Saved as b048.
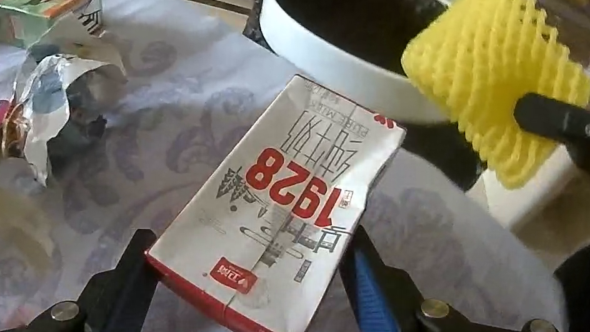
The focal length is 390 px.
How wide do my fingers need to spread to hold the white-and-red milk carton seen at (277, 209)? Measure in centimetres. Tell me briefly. I'd put it at 4.5 centimeters.
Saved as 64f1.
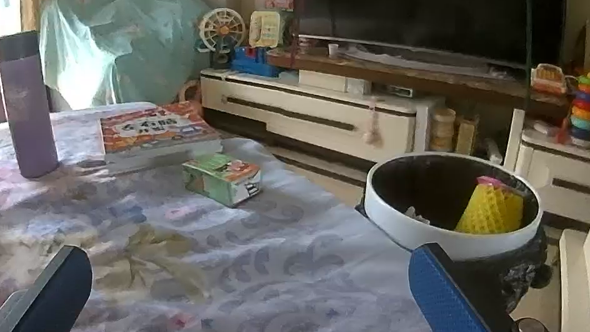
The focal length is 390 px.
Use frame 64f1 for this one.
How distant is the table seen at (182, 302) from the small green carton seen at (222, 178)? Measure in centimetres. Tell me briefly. approx 15.6 centimeters
